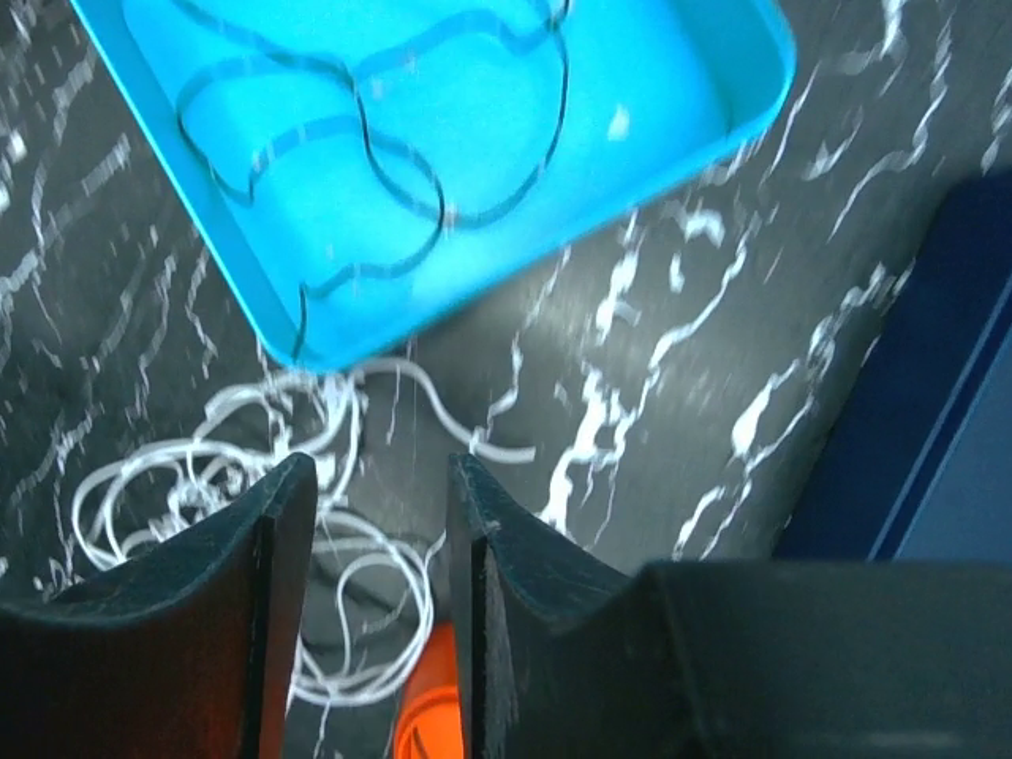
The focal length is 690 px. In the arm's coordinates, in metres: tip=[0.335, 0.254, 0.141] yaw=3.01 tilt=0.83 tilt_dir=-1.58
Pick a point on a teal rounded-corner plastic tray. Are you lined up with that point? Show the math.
Teal rounded-corner plastic tray: at (683, 64)
Where the gripper would land if lowered vertically: (428, 415)
Error right in the picture ~ 0.096 m
Error up in the picture ~ 0.132 m
Picture right, in the arm's axes = (cos(yaw), sin(yaw)) = (cos(3.01), sin(3.01)) = (-0.991, 0.131)
Picture up, in the arm's axes = (-sin(yaw), cos(yaw)) = (-0.131, -0.991)
Move = error right * picture right + error up * picture up = 0.096 * (-0.991, 0.131) + 0.132 * (-0.131, -0.991) = (-0.112, -0.118) m
New position = tip + move = (0.335, 0.254) + (-0.112, -0.118) = (0.223, 0.136) m
Distance to move = sqrt((-0.112)**2 + (-0.118)**2) = 0.163 m
Lined up (within 0.02 m)? 0.163 >= 0.02, so no
